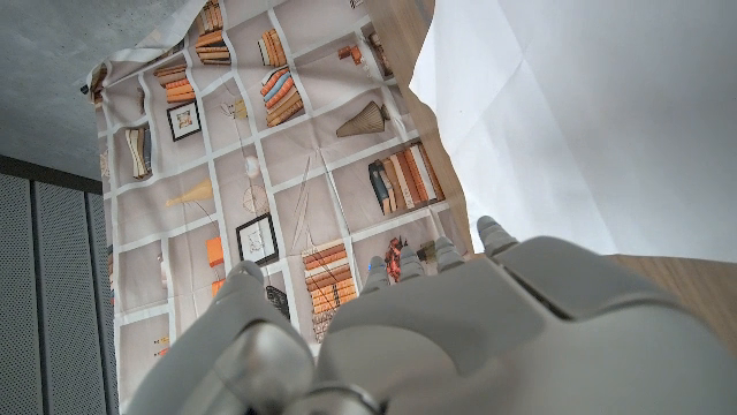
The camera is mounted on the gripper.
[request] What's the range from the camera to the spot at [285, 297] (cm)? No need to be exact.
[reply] 58 centimetres
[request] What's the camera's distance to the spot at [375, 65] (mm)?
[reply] 660 millimetres
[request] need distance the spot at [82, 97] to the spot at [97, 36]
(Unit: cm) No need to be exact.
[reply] 28 centimetres
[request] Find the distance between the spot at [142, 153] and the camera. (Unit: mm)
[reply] 739 millimetres
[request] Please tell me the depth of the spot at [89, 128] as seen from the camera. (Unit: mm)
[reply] 1092 millimetres
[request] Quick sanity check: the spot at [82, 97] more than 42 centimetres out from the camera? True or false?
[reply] true
